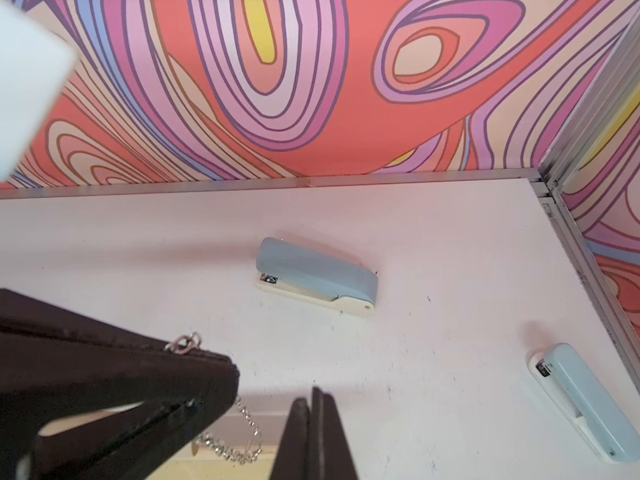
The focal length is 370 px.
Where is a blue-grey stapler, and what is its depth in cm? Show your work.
Location: (302, 273)
Edges: (257, 260), (375, 296)
Apparent size = sqrt((375 - 257)^2 + (296 - 260)^2) = 123 px
Real size ≈ 14.3 cm
Depth = focal length * real size / apparent size = 370 * 14.3 / 123 = 43.0 cm
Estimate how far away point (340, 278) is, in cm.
42.8
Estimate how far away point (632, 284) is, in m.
0.491
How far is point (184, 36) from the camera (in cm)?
44.1
